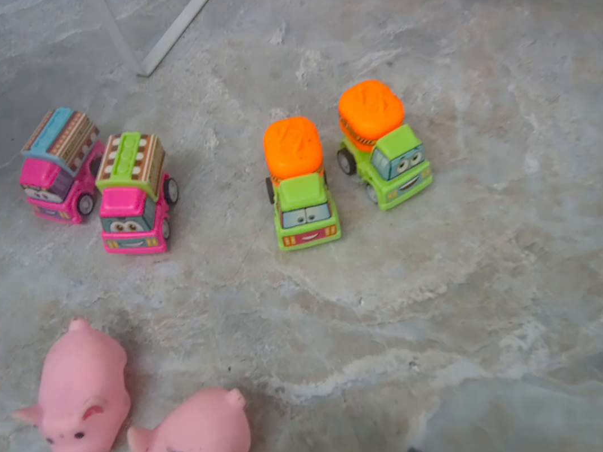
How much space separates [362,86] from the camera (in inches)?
7.12

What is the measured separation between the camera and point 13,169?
23.7cm

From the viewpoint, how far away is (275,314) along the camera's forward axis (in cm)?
16.9

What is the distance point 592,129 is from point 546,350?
0.382ft

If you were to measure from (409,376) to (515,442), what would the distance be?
0.137 feet

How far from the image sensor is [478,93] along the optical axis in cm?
22.1

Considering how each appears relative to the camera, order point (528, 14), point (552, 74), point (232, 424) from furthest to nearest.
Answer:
point (528, 14)
point (552, 74)
point (232, 424)

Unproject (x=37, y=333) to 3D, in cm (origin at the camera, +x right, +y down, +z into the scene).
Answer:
(-12.8, 4.9, 17.9)

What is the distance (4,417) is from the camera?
0.529 ft

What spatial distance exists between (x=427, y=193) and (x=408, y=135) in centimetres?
3.3

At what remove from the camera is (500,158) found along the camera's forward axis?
19.7cm

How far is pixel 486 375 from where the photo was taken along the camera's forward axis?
0.146m

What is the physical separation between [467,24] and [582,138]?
0.102m

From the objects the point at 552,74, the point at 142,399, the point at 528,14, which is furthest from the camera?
the point at 528,14

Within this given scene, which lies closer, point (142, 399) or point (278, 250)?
point (142, 399)

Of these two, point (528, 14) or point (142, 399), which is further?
point (528, 14)

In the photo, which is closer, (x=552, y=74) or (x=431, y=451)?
(x=431, y=451)

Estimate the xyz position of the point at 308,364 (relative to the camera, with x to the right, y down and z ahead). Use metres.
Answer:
(0.002, 0.055, 0.156)

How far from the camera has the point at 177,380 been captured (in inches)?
6.30

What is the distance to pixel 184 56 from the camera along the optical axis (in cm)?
27.0

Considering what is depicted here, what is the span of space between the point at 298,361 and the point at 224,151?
0.122m

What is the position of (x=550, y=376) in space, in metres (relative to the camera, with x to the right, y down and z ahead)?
(0.096, 0.055, 0.143)

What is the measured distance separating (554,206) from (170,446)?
0.189m
